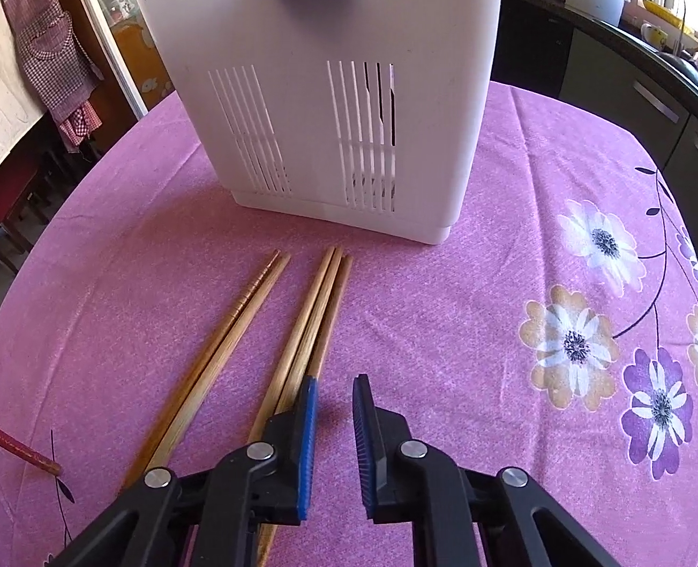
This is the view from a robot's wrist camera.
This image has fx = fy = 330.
At what distance from the camera does the white basket at [328, 89] appear? Answer: 10.7 cm
Need the camera-distance difference: the surface at [242, 236] minus the surface at [377, 190]. Answer: 3.9 cm
How far off is the surface at [583, 174] from whoever took this picture? Answer: 20.0 cm
which one closer to camera, the surface at [590, 368] or the surface at [419, 527]? Answer: the surface at [419, 527]
In this photo, does the surface at [64, 249] lie less than 9.5 cm from the point the shot was taken from? Answer yes or no. Answer: no
I need to know: is the surface at [382, 217] over 22 cm from the camera? Answer yes or no. Answer: no
What's the 3D distance the surface at [583, 174] to the surface at [377, 190]? Answer: 18.5 cm
Estimate, in the real 3D scene, the distance from the surface at [590, 368] to the white basket at [328, 89]. Answer: 16.9 cm
